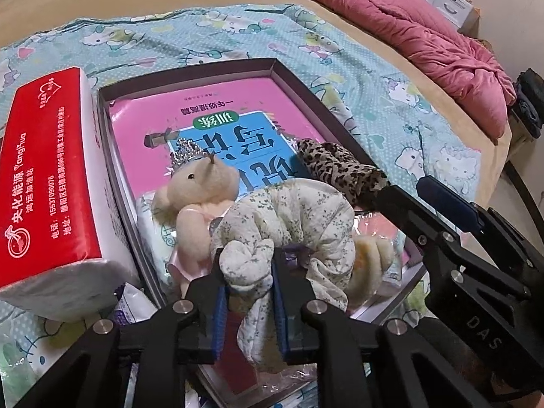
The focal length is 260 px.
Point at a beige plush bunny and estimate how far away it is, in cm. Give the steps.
Pixel: (201, 189)
Opposite edges: (169, 270), (211, 153)
Span in the image = √((211 − 169)² + (270 − 153)²) = 124 px
Actual span ≈ 7.4 cm
Depth = focal length × actual span / span in the image = 260 × 7.4 / 124 = 15.5 cm
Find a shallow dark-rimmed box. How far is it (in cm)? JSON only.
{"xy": [237, 406], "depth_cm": 12.2}
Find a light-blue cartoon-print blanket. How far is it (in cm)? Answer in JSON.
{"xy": [373, 98], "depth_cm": 36.1}
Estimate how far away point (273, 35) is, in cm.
42.6
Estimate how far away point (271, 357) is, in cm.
9.1
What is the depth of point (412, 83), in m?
0.43
